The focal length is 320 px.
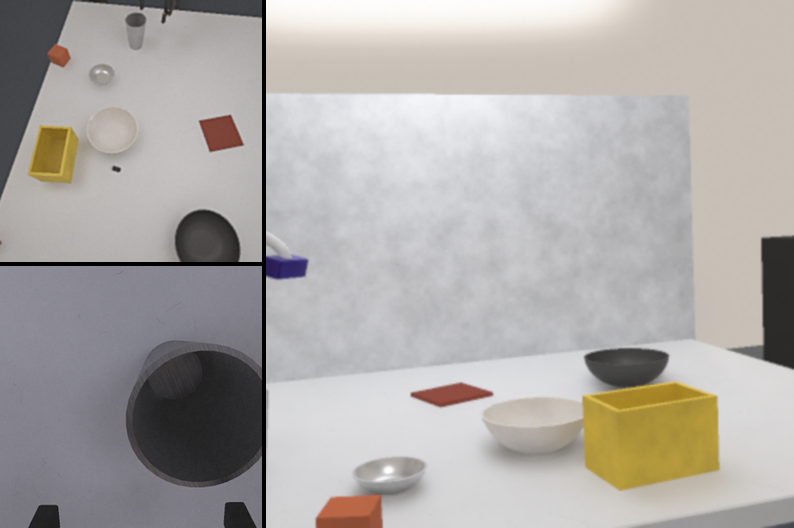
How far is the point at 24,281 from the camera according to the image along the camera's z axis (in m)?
0.228

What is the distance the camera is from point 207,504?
27.9cm

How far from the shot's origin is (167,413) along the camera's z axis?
221 millimetres

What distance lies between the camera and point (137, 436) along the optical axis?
6.00 inches

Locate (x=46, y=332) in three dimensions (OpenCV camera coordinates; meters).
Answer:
(-0.063, -0.048, 0.239)

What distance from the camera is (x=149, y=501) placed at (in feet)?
0.914

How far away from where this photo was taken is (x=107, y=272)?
0.740ft

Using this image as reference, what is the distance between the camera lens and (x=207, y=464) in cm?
16.4

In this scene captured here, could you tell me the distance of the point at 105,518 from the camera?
28.4 centimetres

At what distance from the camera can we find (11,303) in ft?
0.764

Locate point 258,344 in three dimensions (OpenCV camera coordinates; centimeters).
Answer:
(9.8, -4.1, 23.9)

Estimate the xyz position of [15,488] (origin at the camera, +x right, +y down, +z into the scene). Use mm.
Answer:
(-98, 77, 276)
